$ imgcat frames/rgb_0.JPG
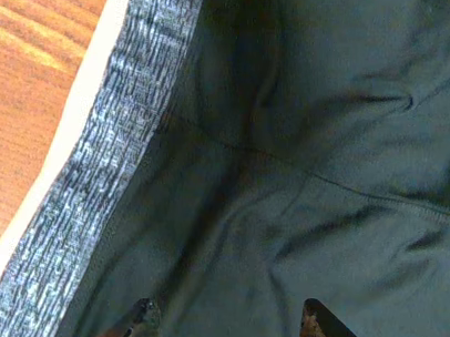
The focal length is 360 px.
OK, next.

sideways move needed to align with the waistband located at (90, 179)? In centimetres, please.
left: 7.2
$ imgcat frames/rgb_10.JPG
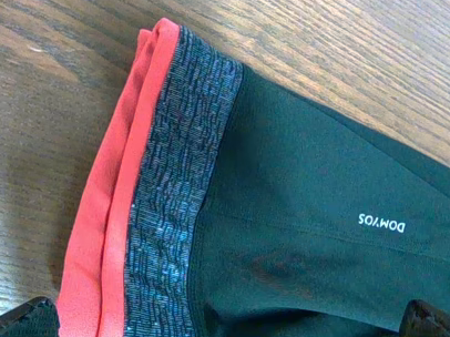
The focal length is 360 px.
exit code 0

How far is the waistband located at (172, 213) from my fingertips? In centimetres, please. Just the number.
9.1
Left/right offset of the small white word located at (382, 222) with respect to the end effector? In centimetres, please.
right: 11.1
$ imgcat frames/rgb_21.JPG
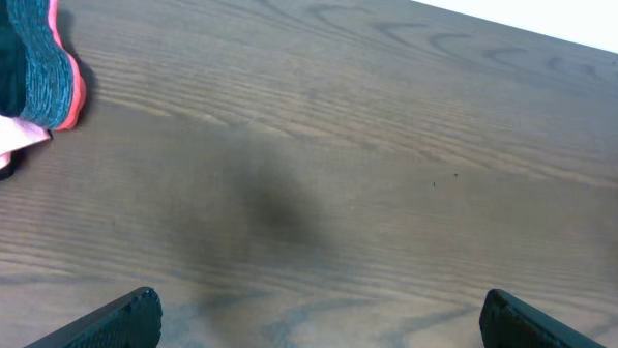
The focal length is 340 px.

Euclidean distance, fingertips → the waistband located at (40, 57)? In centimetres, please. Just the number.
35.9
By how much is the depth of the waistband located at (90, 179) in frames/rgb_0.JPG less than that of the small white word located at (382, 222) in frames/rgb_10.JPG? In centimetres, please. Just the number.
5.5
